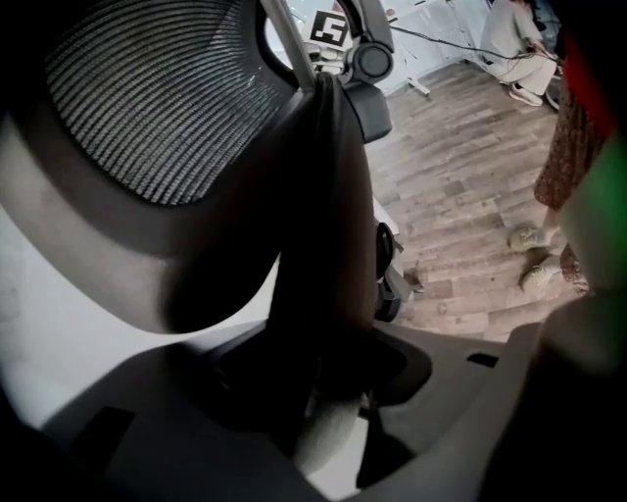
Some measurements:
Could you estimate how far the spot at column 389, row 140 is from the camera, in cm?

111.9

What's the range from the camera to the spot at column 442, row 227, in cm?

70.9

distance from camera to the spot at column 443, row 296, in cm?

62.6

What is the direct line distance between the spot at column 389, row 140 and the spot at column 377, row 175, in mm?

437

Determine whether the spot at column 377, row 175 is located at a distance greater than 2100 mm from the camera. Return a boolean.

False

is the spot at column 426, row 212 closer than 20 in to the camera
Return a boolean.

False

